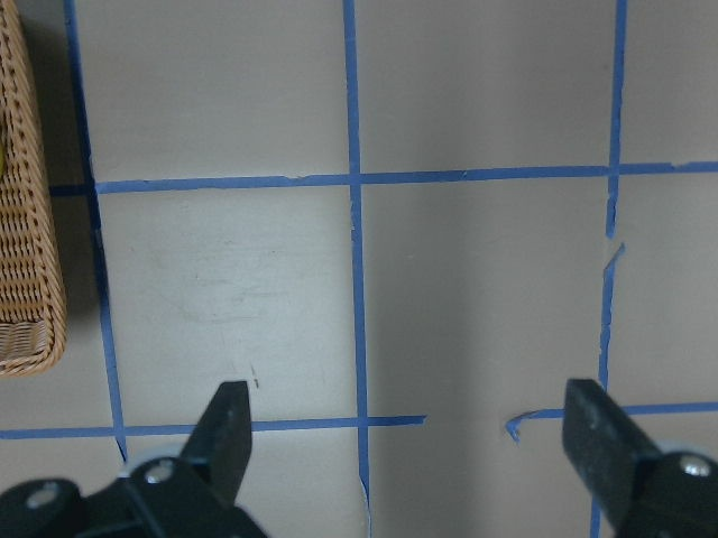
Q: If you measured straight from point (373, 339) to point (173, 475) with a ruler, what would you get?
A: around 403 millimeters
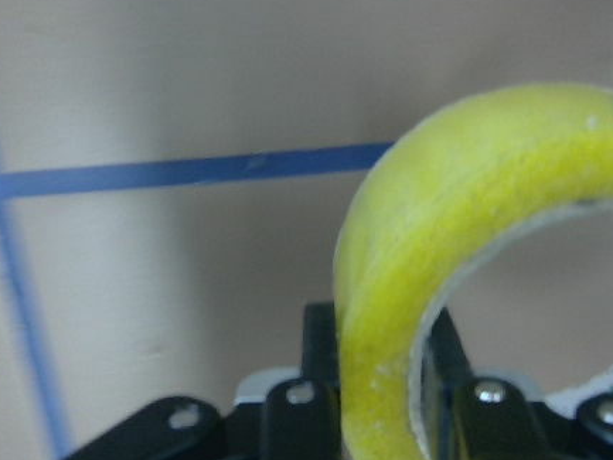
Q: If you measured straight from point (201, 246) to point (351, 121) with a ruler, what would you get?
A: around 70 millimeters
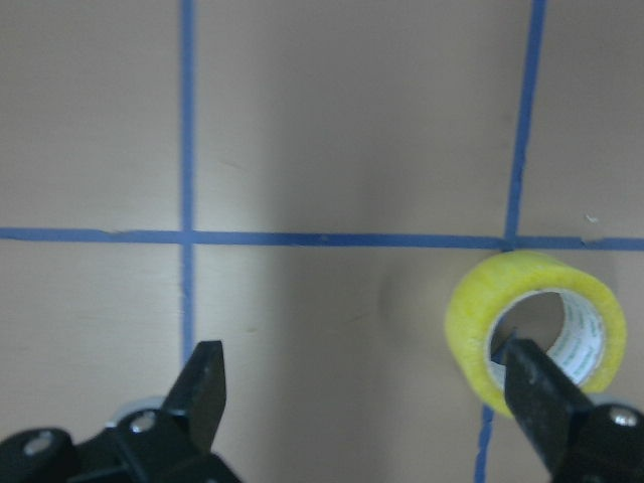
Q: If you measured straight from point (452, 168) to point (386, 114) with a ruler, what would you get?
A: around 61 millimeters
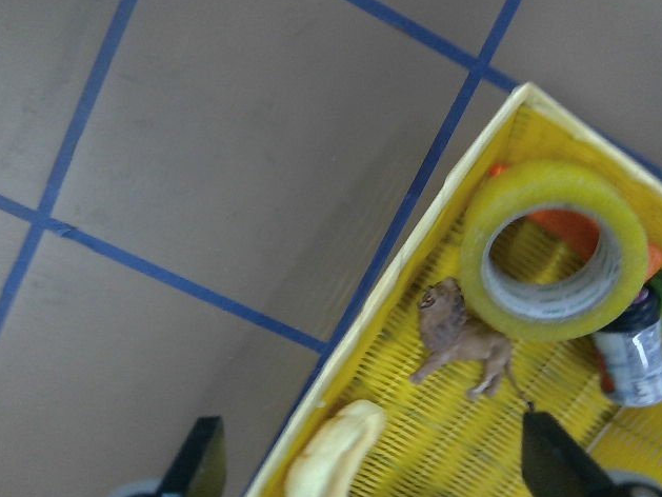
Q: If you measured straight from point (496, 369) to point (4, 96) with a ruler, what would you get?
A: around 395 millimeters
